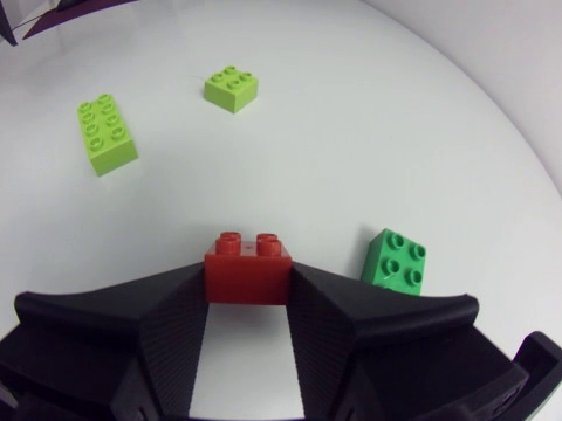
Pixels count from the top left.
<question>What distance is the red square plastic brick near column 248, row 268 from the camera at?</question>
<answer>roughly 10.0 centimetres</answer>
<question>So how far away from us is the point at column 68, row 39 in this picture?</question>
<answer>roughly 24.3 centimetres</answer>
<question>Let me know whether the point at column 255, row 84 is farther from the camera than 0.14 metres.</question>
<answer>yes</answer>
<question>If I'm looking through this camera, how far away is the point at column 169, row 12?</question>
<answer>roughly 30.9 centimetres</answer>
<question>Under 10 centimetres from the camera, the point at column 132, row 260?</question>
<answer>no</answer>
